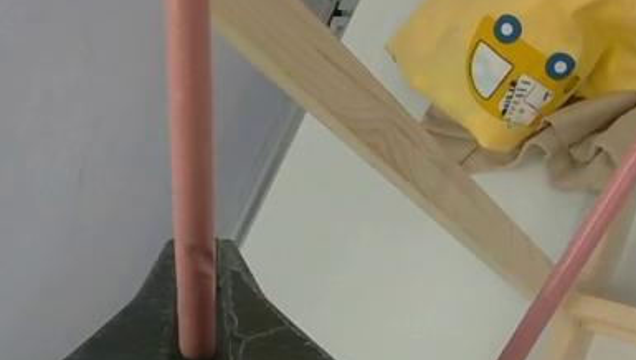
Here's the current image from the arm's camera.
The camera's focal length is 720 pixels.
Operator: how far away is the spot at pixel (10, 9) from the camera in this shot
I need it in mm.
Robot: 536 millimeters.
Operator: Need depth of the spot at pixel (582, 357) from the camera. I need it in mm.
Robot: 480 millimeters.
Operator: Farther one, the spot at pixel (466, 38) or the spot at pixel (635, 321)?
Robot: The spot at pixel (466, 38).
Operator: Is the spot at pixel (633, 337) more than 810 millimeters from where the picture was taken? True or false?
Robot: False.
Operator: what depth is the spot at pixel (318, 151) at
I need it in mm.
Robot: 676 millimeters.
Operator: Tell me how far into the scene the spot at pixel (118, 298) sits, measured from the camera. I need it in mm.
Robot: 680 millimeters.
